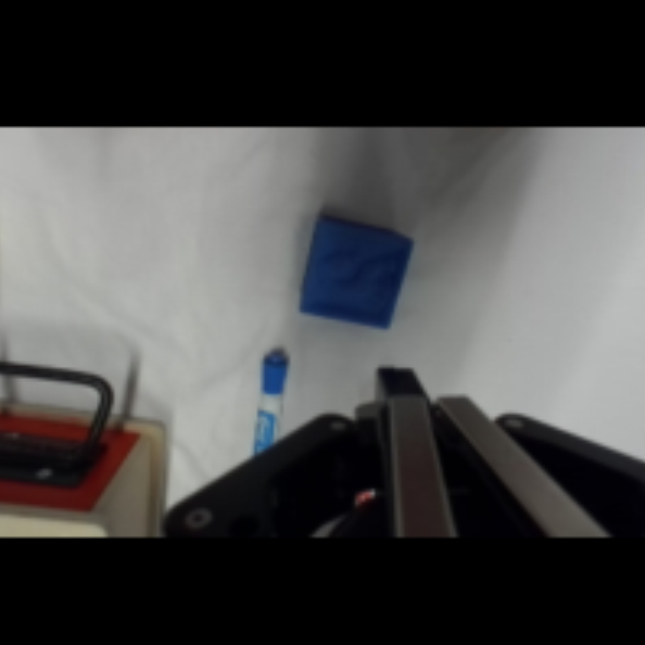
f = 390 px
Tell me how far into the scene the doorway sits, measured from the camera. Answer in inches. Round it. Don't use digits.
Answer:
Doorway not found
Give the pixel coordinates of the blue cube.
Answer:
<356, 272>
